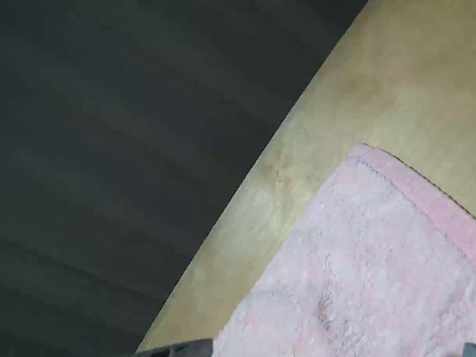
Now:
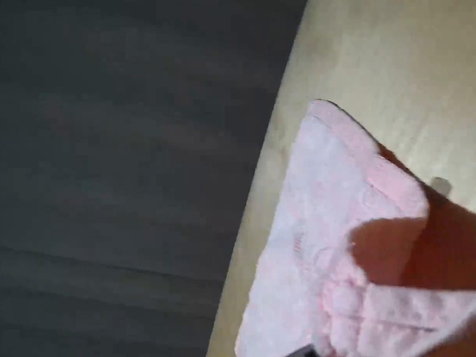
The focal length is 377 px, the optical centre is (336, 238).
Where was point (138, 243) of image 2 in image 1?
[68, 230]
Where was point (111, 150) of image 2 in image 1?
[69, 123]
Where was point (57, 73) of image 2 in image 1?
[40, 26]
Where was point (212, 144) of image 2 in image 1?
[180, 147]
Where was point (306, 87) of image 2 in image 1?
[334, 124]
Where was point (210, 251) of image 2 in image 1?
[144, 259]
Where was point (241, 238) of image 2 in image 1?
[202, 260]
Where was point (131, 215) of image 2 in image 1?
[69, 198]
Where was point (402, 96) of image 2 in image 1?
out of view
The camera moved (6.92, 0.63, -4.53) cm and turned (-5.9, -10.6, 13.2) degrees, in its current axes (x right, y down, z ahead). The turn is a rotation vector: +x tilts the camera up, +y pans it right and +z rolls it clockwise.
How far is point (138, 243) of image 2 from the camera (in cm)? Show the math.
In image 1: (68, 230)
Lens distortion: too large to triangulate
Depth by eye ~ 120.5 cm
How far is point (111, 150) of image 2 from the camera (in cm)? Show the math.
In image 1: (69, 123)
Lens distortion: too large to triangulate
Depth by eye ~ 102.3 cm
